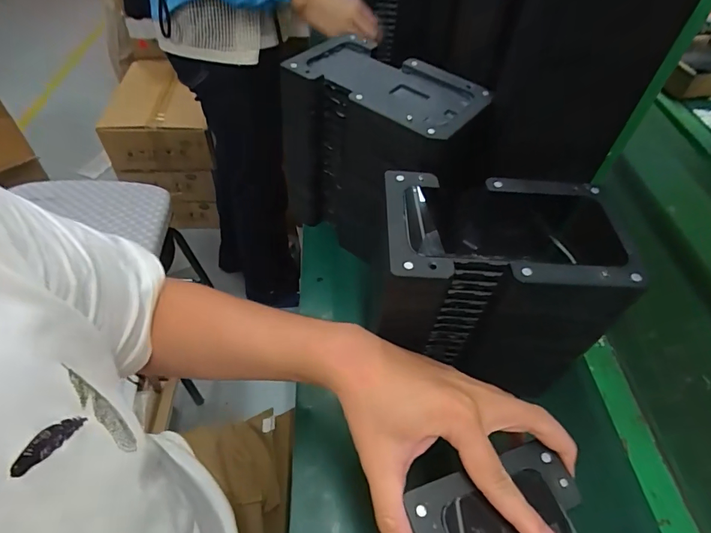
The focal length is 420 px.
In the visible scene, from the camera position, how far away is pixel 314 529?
1.136ft

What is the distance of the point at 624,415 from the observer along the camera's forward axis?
42.1 cm

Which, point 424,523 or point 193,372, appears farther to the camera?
point 193,372

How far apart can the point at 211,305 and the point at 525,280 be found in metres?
0.251

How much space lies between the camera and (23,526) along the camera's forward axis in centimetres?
17.4

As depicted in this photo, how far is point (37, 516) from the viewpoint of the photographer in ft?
0.594

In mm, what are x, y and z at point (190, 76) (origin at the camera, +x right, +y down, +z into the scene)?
(-296, -340, 760)

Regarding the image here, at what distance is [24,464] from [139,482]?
0.268 feet

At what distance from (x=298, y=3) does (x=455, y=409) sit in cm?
65.6

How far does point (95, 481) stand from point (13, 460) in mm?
48

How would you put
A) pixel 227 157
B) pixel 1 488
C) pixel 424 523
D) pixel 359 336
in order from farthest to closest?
1. pixel 227 157
2. pixel 359 336
3. pixel 424 523
4. pixel 1 488

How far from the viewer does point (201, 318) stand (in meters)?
0.355

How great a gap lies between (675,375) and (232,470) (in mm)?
516

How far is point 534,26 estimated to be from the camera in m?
0.354

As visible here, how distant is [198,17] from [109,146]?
2.630 ft

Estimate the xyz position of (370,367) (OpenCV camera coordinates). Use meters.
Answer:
(0.011, 0.071, 0.297)

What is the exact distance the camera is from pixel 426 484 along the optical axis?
0.269 metres

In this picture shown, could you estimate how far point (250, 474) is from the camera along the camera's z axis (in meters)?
0.510

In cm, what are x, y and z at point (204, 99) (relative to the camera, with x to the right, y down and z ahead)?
(-29.4, -32.7, 82.6)

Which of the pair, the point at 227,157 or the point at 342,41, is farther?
the point at 227,157

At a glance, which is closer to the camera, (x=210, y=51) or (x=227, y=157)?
(x=210, y=51)

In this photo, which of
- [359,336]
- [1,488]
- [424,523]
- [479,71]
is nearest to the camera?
[1,488]

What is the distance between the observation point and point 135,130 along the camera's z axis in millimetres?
1221
